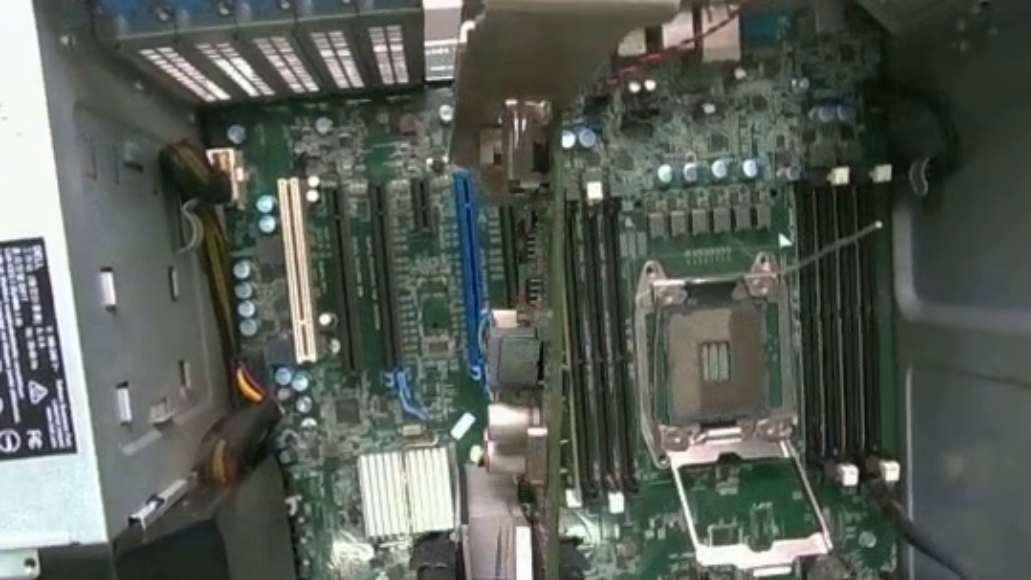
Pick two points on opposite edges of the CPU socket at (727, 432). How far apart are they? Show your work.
Physical size: about 13.7 cm
Opposite edges: (701, 277), (751, 572)
Size in pixels = sqrt((751 - 701)^2 + (572 - 277)^2) = 299 px
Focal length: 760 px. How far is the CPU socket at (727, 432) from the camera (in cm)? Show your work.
Distance from the camera = focal length * physical size / size in pixels = 760 * 13.7 / 299 = 34.8 cm
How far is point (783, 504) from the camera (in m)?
0.38
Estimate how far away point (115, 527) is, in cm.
23.2
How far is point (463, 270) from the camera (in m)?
0.36
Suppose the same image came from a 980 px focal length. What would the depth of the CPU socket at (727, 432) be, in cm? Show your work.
Distance from the camera = focal length * physical size / size in pixels = 980 * 13.7 / 299 = 44.9 cm
